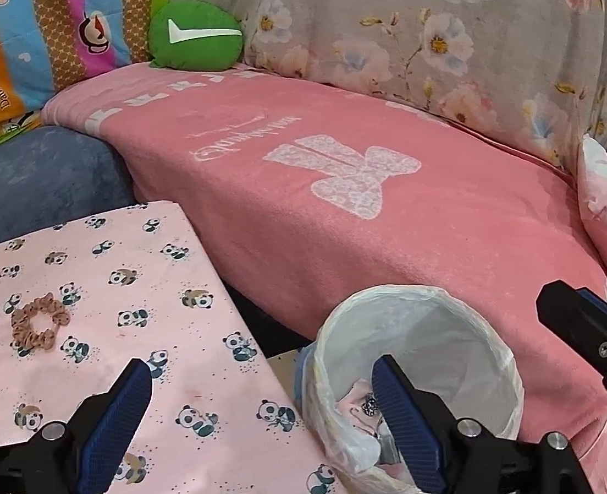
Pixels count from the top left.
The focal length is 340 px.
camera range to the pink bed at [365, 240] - 42.2 centimetres
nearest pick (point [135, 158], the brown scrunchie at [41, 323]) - The brown scrunchie at [41, 323]
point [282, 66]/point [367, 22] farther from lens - Point [282, 66]
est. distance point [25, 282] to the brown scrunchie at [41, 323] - 8.0 centimetres
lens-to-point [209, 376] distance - 28.4 centimetres
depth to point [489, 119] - 79.4 centimetres
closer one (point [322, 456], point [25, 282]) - Point [322, 456]
